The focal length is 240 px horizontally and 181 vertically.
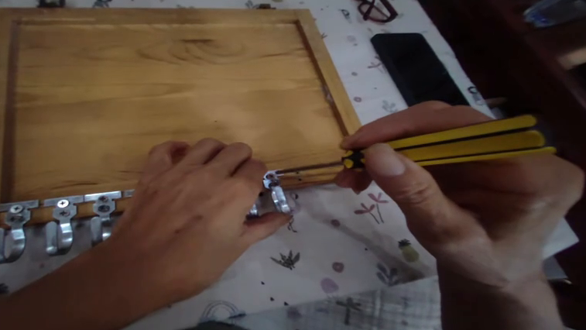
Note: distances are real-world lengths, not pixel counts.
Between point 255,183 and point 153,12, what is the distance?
0.902 ft

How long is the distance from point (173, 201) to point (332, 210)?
164 mm

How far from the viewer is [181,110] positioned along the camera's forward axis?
0.695ft

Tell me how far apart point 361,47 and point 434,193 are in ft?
1.018

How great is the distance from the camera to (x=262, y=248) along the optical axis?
218mm

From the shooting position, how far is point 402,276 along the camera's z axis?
0.264 m

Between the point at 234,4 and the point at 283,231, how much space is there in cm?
35.9

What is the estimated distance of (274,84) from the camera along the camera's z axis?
26.0cm

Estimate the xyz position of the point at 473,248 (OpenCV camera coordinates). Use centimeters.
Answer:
(7.3, 4.6, 13.4)

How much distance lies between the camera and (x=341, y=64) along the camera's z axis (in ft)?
1.058

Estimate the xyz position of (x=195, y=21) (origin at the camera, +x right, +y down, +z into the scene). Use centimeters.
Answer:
(-10.7, -21.4, 24.1)

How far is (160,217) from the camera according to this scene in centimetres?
12.1

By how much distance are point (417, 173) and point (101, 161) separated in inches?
8.53

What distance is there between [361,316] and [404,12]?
58.1 centimetres

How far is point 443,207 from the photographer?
0.422ft

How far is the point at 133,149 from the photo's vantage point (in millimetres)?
186

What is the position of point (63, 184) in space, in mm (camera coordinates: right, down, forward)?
(-184, 23, 159)

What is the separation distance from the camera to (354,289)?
0.243 m
